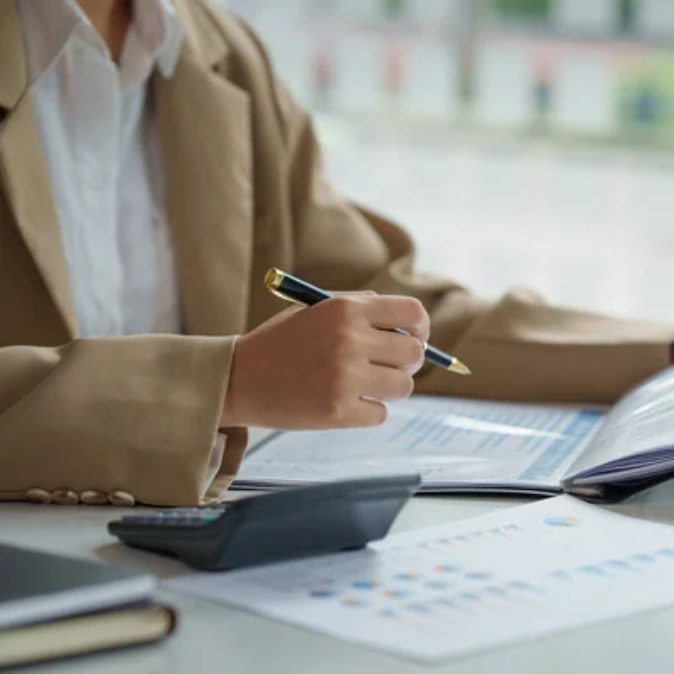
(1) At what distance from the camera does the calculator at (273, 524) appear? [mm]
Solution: Maybe 1216 mm.
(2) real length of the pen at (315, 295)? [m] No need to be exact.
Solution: I'd put the pen at (315, 295) at 0.13 m.
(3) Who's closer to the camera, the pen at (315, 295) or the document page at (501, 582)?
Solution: Going with the document page.
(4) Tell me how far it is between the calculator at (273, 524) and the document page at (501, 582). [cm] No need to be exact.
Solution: Somewhere around 12 cm.
